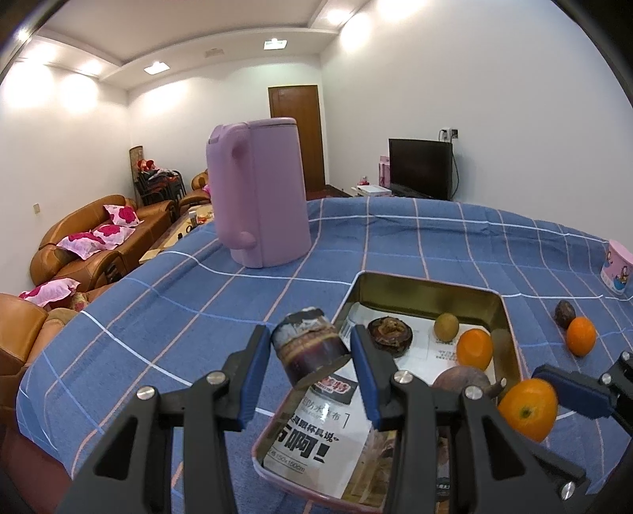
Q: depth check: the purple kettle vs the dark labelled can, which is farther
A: the purple kettle
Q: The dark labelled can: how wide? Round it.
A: 3 cm
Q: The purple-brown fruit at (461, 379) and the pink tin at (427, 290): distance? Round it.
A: 11 cm
